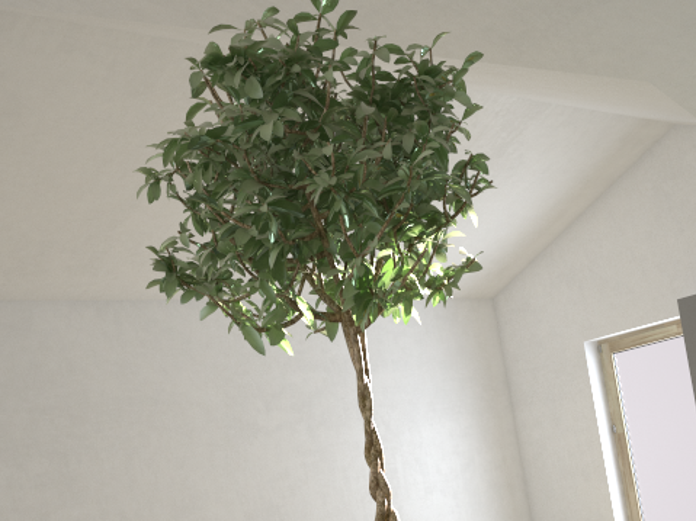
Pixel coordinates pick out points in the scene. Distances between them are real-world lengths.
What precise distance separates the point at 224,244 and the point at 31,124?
527 centimetres

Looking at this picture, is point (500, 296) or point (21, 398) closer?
point (21, 398)

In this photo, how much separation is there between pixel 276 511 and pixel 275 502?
0.07m

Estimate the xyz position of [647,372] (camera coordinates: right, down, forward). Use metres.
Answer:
(2.57, 0.94, 10.94)

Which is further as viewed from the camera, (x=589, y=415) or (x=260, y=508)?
(x=589, y=415)

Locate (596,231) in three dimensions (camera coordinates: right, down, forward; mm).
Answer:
(2135, -270, 11138)

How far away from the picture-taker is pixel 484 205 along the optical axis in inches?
412

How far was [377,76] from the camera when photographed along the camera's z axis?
2866 mm

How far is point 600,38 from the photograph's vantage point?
6.00 m

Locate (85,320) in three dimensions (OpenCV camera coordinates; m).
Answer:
(-1.80, 0.43, 9.40)

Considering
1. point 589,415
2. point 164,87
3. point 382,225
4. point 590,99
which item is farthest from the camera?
point 589,415

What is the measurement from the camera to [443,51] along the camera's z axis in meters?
6.31

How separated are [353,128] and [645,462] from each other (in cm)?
888

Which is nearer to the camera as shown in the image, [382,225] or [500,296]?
[382,225]

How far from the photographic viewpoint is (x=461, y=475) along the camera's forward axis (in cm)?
1125

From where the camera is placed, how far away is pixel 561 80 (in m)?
6.93

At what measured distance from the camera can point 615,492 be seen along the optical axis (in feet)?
36.1

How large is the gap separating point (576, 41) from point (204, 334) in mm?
4722

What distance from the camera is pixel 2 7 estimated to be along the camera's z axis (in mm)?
6735

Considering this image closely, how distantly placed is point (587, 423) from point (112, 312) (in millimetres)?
4193

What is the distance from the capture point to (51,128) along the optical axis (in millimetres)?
7780

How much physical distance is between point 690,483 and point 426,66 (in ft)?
27.8

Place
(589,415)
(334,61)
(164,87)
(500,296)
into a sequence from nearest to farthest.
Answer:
(334,61) < (164,87) < (589,415) < (500,296)
